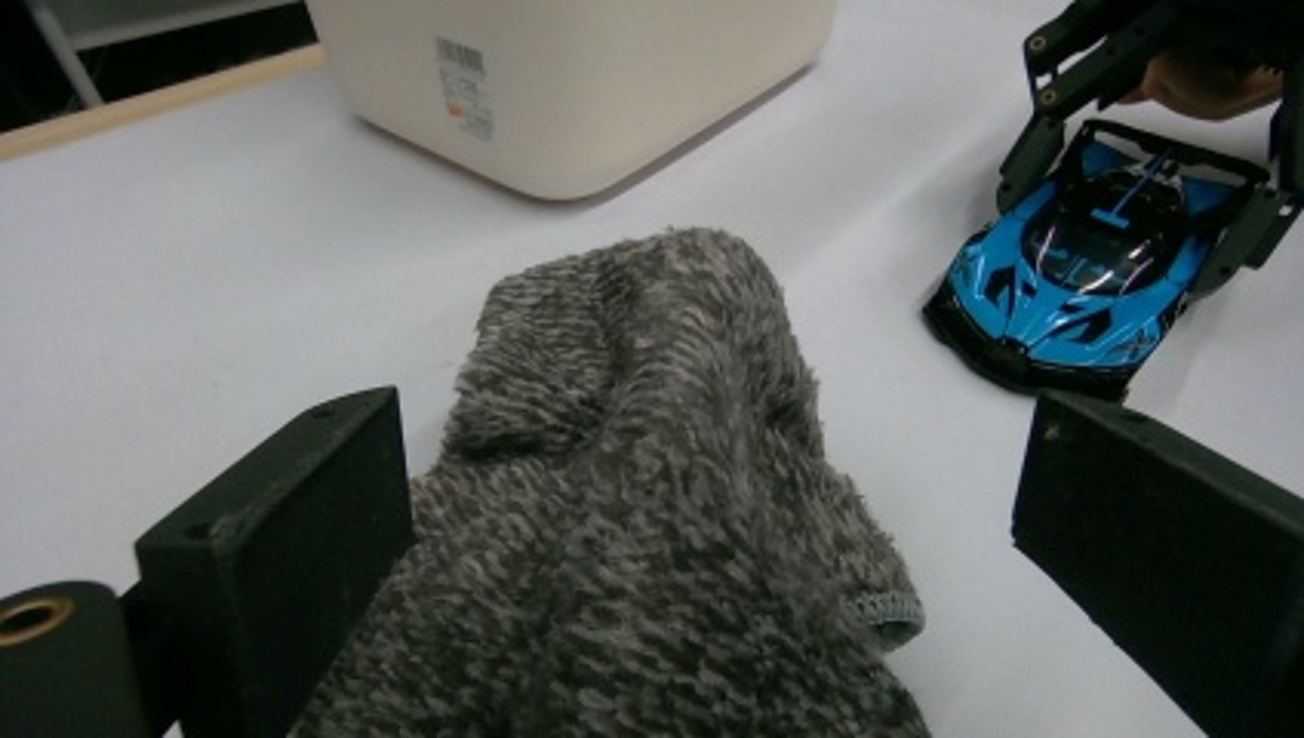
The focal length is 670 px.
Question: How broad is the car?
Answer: It's about 6.4 centimetres across.

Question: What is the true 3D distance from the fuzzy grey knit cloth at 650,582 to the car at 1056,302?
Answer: Looks like 18.7 centimetres.

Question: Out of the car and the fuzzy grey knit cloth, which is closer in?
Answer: The closer one is the fuzzy grey knit cloth.

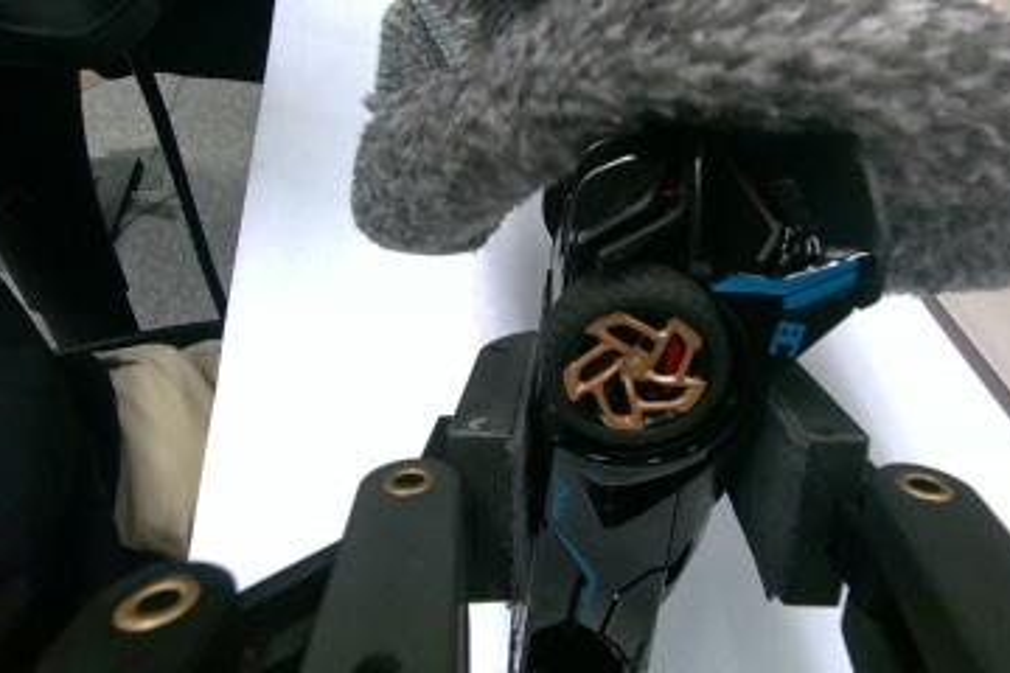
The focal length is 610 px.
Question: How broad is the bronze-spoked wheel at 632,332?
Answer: It's about 2.2 centimetres across.

